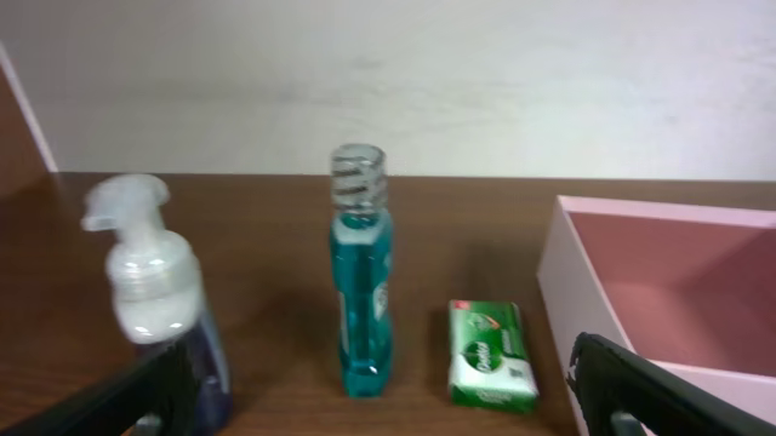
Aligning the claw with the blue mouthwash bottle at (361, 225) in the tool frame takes 1.5 cm left and 2.9 cm down.
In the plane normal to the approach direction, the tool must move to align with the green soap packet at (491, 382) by 7.0 cm right and 14.5 cm down.
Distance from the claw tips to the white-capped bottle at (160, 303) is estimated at 16.6 cm.
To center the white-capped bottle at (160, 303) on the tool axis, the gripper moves 12.1 cm left and 6.0 cm down.
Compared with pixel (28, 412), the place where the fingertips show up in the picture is higher.
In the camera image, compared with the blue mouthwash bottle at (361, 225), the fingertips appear lower.
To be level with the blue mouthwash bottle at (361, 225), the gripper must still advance 12.6 cm.
